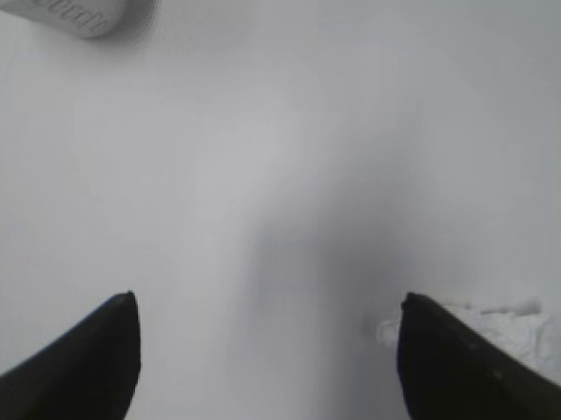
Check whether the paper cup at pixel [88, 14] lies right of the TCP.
No.
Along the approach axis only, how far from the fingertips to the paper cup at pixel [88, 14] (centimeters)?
About 19 cm.
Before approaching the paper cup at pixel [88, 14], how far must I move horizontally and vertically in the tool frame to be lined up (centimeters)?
Left by 10 cm, up by 8 cm.
